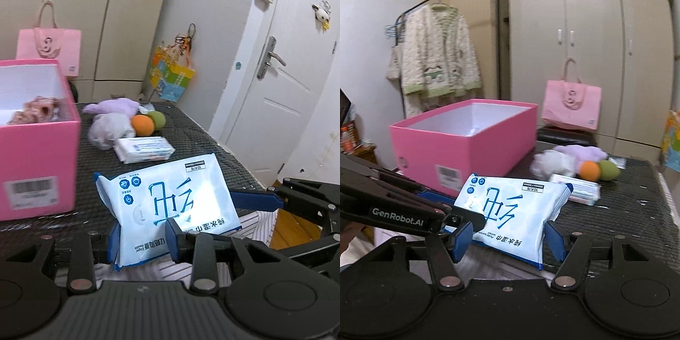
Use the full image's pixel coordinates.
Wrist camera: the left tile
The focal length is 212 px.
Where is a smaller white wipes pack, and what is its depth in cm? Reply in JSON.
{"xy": [144, 148], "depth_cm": 32.1}
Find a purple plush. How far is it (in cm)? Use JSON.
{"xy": [113, 105], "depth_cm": 39.3}
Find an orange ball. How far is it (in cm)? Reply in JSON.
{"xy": [142, 125], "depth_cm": 37.2}
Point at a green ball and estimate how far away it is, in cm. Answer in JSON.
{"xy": [156, 120], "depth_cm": 39.3}
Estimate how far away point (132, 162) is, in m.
0.32
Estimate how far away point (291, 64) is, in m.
0.79
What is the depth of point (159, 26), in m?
1.10
